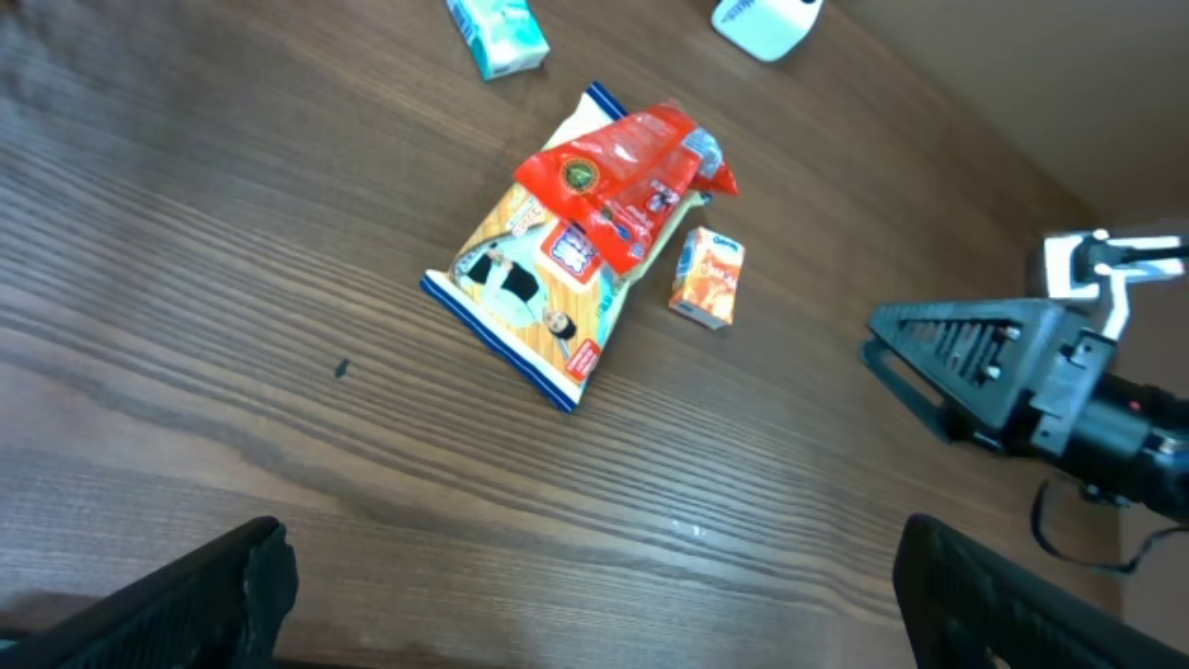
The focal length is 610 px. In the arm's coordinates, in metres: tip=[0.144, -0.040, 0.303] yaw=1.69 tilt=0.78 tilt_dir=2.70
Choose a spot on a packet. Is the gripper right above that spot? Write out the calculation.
Packet: pixel (530, 287)
Where the gripper would land: (351, 469)
Error right in the picture ≈ 0.101 m
Error up in the picture ≈ 0.122 m
Picture right, in the arm's axes = (cos(yaw), sin(yaw)) = (cos(1.69), sin(1.69)) = (-0.119, 0.993)
Picture up, in the arm's axes = (-sin(yaw), cos(yaw)) = (-0.993, -0.119)
Move = error right × picture right + error up × picture up = 0.101 × (-0.119, 0.993) + 0.122 × (-0.993, -0.119) = (-0.133, 0.086) m
Target = tip + move = (0.144, -0.040) + (-0.133, 0.086) = (0.011, 0.046) m
Length of the move = √((-0.133)² + 0.086²) = 0.158 m
Lined up (within 0.02 m)? 0.158 ≥ 0.02, so no
